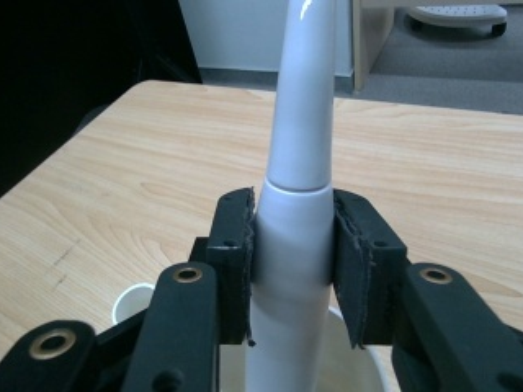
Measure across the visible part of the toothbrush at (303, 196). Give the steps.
Physical span ~ 1.8 cm
Endpoints: (260, 193), (333, 199)
Span in pixels = sqrt((333 - 260)**2 + (199 - 193)**2) = 73 px
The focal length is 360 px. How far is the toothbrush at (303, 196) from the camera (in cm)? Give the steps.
Depth = focal length * physical span / span in pixels = 360 * 1.8 / 73 = 8.9 cm
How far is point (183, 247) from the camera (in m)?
0.293
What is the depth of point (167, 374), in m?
0.048
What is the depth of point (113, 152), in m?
0.410
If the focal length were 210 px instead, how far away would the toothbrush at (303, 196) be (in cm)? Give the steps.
Depth = focal length * physical span / span in pixels = 210 * 1.8 / 73 = 5.2 cm
